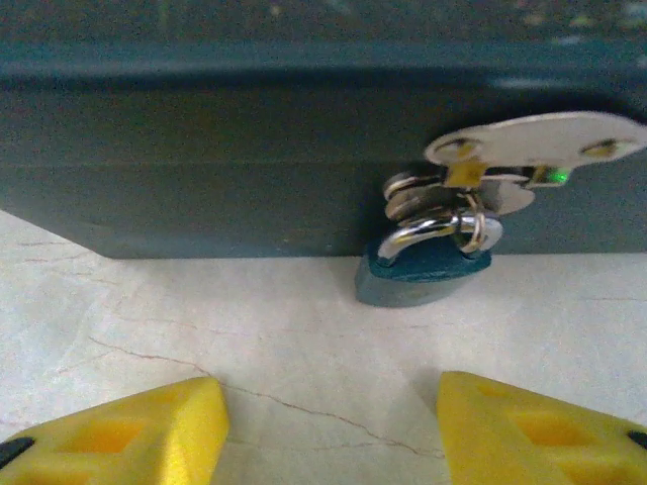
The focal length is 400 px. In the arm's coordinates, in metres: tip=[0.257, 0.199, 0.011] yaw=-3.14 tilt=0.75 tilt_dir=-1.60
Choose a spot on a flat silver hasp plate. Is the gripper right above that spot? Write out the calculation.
Flat silver hasp plate: pixel (536, 141)
Going straight down, the gripper lands at: (324, 393)
Error right in the picture ~ 0.022 m
Error up in the picture ~ 0.029 m
Picture right, in the arm's axes = (cos(yaw), sin(yaw)) = (cos(-3.14), sin(-3.14)) = (-1.000, -0.002)
Picture up, in the arm's axes = (-sin(yaw), cos(yaw)) = (0.002, -1.000)
Move = error right * picture right + error up * picture up = 0.022 * (-1.000, -0.002) + 0.029 * (0.002, -1.000) = (-0.022, -0.029) m
Goal = tip + move = (0.257, 0.199) + (-0.022, -0.029) = (0.235, 0.170) m
Distance to move = sqrt((-0.022)**2 + (-0.029)**2) = 0.036 m
Lined up (within 0.02 m)? 0.036 >= 0.02, so no
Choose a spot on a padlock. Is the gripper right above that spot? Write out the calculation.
Padlock: pixel (423, 271)
Going straight down, the gripper lands at: (324, 393)
Error right in the picture ~ 0.018 m
Error up in the picture ~ 0.023 m
Picture right, in the arm's axes = (cos(yaw), sin(yaw)) = (cos(-3.14), sin(-3.14)) = (-1.000, -0.002)
Picture up, in the arm's axes = (-sin(yaw), cos(yaw)) = (0.002, -1.000)
Move = error right * picture right + error up * picture up = 0.018 * (-1.000, -0.002) + 0.023 * (0.002, -1.000) = (-0.018, -0.023) m
Goal = tip + move = (0.257, 0.199) + (-0.018, -0.023) = (0.239, 0.176) m
Distance to move = sqrt((-0.018)**2 + (-0.023)**2) = 0.029 m
Lined up (within 0.02 m)? 0.029 >= 0.02, so no
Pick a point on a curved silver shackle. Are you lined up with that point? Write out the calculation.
Curved silver shackle: pixel (412, 238)
Going straight down, the gripper lands at: (324, 393)
Error right in the picture ~ 0.014 m
Error up in the picture ~ 0.026 m
Picture right, in the arm's axes = (cos(yaw), sin(yaw)) = (cos(-3.14), sin(-3.14)) = (-1.000, -0.002)
Picture up, in the arm's axes = (-sin(yaw), cos(yaw)) = (0.002, -1.000)
Move = error right * picture right + error up * picture up = 0.014 * (-1.000, -0.002) + 0.026 * (0.002, -1.000) = (-0.014, -0.026) m
Goal = tip + move = (0.257, 0.199) + (-0.014, -0.026) = (0.243, 0.173) m
Distance to move = sqrt((-0.014)**2 + (-0.026)**2) = 0.030 m
Lined up (within 0.02 m)? 0.030 >= 0.02, so no
